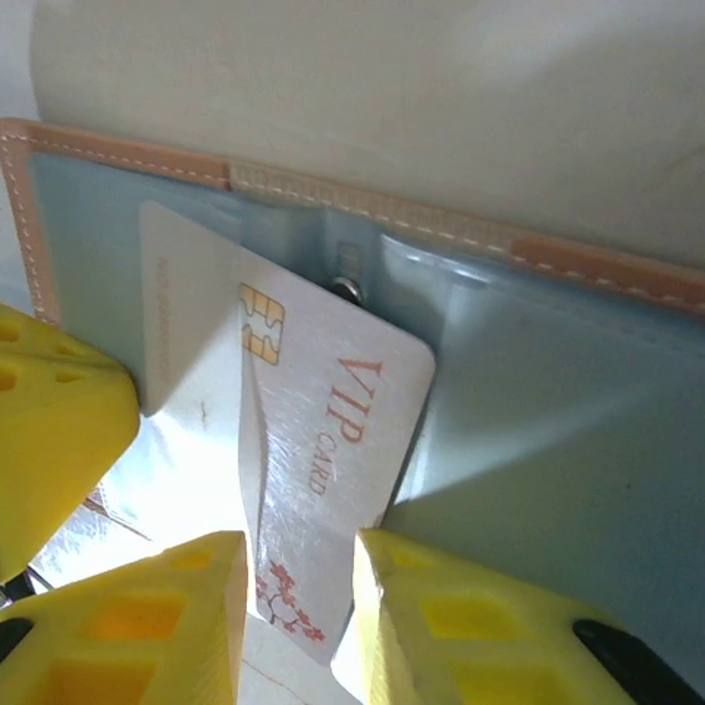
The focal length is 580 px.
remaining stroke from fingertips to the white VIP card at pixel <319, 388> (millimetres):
8
